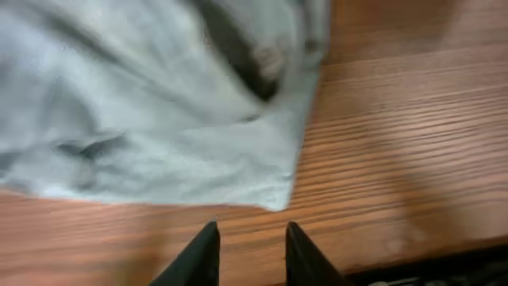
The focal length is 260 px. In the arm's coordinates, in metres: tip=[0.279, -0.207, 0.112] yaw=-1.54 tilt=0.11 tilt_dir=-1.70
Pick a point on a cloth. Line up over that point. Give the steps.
Cloth: pixel (138, 123)
Going straight down, the gripper lands at: (237, 116)
Gap right in the image ≈ -0.075 m
Gap up in the image ≈ -0.004 m
Image right, in the arm's axes = (cos(yaw), sin(yaw)) = (cos(-1.54), sin(-1.54)) = (0.031, -1.000)
Image up, in the arm's axes = (-sin(yaw), cos(yaw)) = (1.000, 0.031)
Move = gap right × image right + gap up × image up = -0.075 × (0.031, -1.000) + (-0.004) × (1.000, 0.031) = (-0.006, 0.075) m
Goal = tip + move = (0.279, -0.207) + (-0.006, 0.075) = (0.273, -0.132) m
Distance to move = √((-0.006)² + 0.075²) = 0.075 m
Lined up to begin with (within 0.02 m)? 0.075 ≥ 0.02, so no
